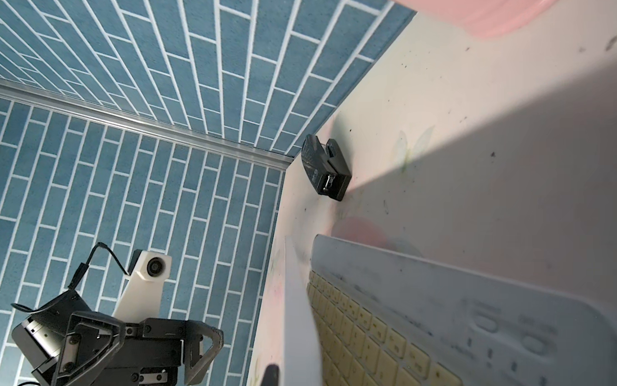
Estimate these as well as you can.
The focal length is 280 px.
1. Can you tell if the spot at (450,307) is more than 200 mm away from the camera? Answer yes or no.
No
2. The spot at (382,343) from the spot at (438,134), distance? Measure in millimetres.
Approximately 117 mm
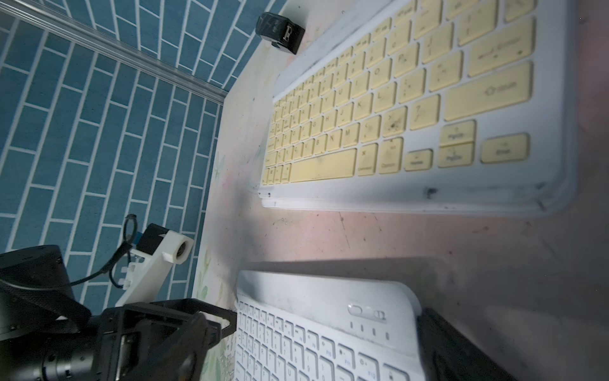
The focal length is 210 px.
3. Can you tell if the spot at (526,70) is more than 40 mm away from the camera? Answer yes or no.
Yes
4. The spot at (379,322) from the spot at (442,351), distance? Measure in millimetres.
Approximately 37 mm
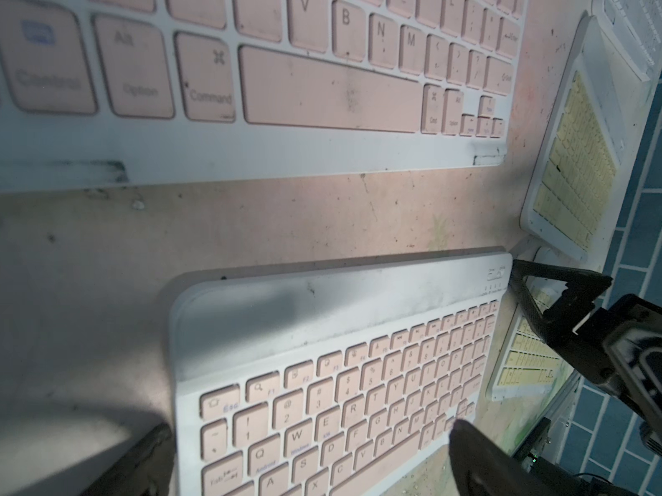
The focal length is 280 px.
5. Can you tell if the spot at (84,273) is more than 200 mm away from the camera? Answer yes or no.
No
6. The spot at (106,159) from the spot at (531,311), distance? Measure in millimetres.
Approximately 285 mm
